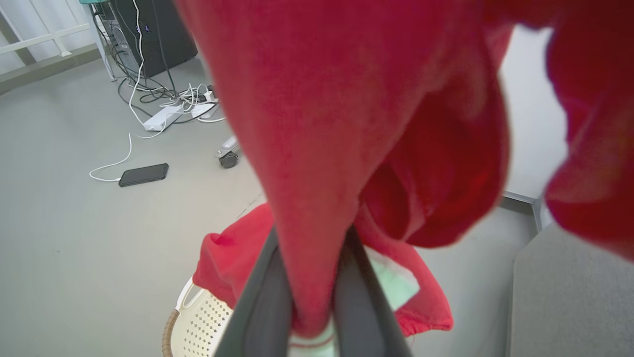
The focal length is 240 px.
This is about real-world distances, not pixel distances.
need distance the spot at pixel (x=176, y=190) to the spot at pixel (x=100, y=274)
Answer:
312 mm
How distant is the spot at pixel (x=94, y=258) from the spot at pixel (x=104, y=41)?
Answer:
1469 mm
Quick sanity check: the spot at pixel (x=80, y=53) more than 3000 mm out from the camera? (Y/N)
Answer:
N
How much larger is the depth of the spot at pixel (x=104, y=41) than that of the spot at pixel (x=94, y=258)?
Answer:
772 mm
